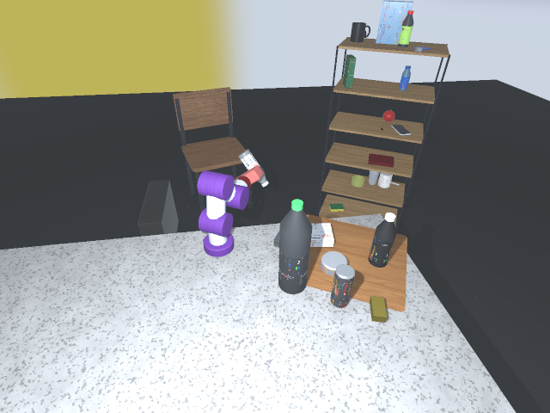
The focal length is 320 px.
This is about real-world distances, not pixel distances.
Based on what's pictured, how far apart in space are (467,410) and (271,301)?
52.8 cm

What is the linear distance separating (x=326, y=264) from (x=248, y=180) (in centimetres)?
41.1

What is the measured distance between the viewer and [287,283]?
0.95 m

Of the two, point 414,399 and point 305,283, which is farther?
point 305,283

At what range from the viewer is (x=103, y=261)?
1.08 metres

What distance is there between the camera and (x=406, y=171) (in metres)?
2.13

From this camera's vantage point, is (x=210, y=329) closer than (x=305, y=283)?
Yes

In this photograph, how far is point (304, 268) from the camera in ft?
3.04

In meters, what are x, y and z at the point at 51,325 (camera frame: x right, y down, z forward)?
(-0.614, 0.326, 0.885)

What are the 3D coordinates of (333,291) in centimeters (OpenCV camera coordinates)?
(16.7, 24.0, 91.3)

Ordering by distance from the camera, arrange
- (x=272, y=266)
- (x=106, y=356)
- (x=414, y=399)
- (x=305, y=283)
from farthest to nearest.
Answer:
(x=272, y=266), (x=305, y=283), (x=106, y=356), (x=414, y=399)

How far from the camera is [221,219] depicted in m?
1.03

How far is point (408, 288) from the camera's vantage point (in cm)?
99.9

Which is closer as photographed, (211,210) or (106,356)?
(106,356)

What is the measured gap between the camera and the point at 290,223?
2.748 ft

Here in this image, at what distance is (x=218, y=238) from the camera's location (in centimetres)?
107.5

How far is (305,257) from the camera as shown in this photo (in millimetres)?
898

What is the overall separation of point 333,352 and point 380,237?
369 mm

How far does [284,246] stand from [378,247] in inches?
13.26

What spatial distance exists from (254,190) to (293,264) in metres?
1.96

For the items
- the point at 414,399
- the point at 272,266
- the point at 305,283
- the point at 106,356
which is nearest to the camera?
the point at 414,399

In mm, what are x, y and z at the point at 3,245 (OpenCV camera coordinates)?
(-1891, 272, 2241)

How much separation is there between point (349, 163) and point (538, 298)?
139.1cm
